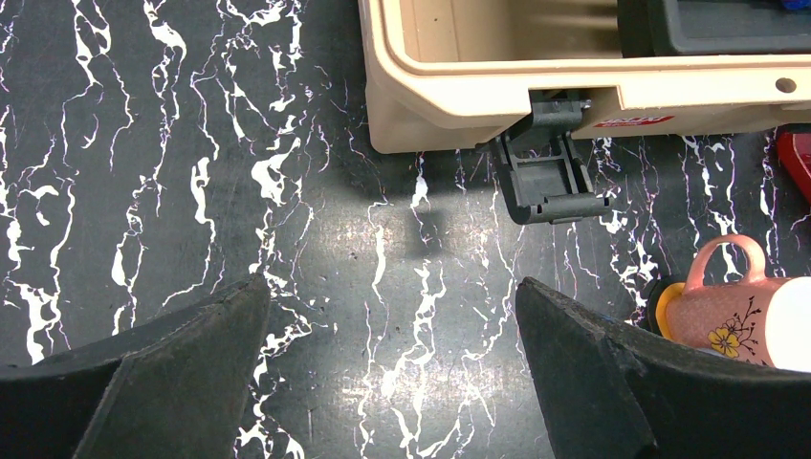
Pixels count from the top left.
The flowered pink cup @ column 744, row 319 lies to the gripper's right.
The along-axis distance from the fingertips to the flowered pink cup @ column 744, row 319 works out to 6 cm.
